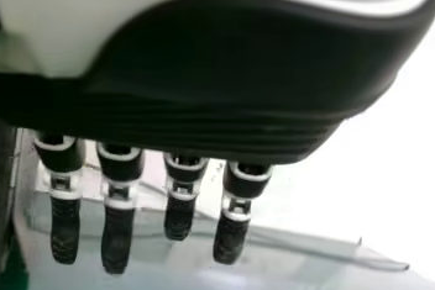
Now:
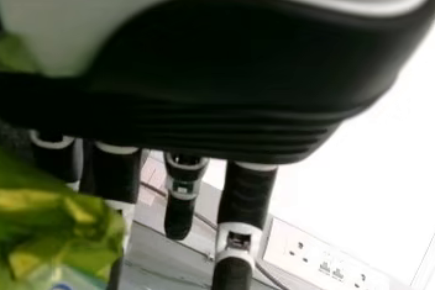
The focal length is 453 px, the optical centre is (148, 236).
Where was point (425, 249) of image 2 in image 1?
[337, 152]
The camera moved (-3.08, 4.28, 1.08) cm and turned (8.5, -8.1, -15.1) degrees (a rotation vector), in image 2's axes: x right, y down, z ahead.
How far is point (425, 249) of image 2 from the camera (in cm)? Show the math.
Match in image 1: (337, 152)
Lens distortion: too large to triangulate
Depth ≈ 73.5 cm
